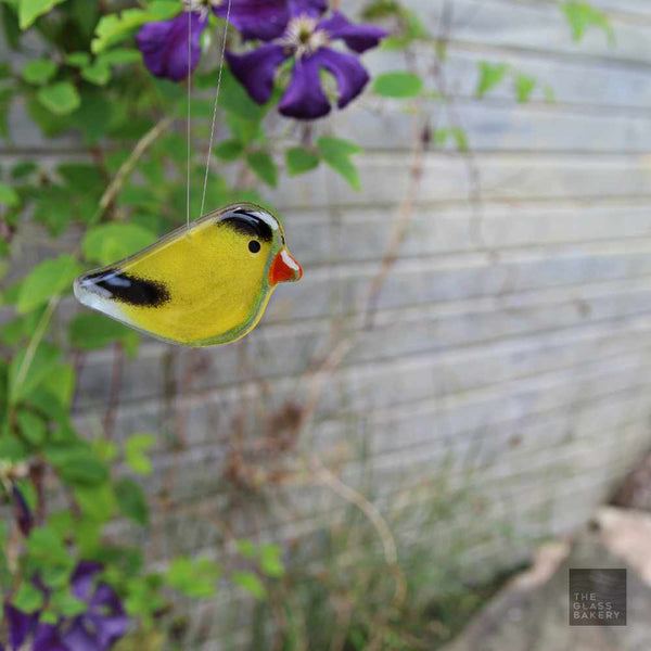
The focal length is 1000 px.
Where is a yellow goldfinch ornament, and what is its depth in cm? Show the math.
Position in the image: (196, 280)
Opposite edges: (84, 304), (288, 252)
Apparent size = √((288 − 84)² + (304 − 252)²) = 211 px
Physical size ≈ 8.7 cm
Depth = focal length × physical size / apparent size = 1000 × 8.7 / 211 = 41.2 cm
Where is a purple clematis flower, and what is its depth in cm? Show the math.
Position in the image: (97, 613)
Opposite edges: (92, 563), (96, 650)
Apparent size = √((96 − 92)² + (650 − 563)²) = 87 px
Physical size ≈ 7.4 cm
Depth = focal length × physical size / apparent size = 1000 × 7.4 / 87 = 85.1 cm
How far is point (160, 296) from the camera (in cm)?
41.6
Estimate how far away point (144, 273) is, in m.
0.415
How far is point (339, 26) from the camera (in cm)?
59.5
